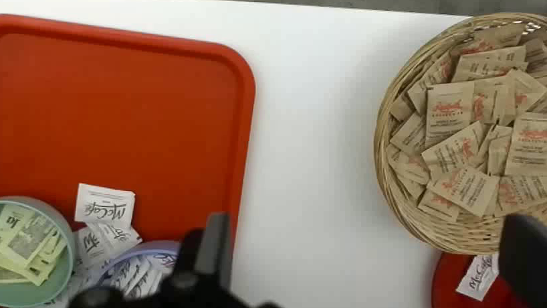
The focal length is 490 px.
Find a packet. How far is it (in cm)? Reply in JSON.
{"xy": [535, 127], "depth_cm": 48.2}
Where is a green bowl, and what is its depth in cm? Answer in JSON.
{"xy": [25, 294], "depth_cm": 52.2}
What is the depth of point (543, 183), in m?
0.495
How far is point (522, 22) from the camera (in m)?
0.440
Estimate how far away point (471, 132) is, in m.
0.486
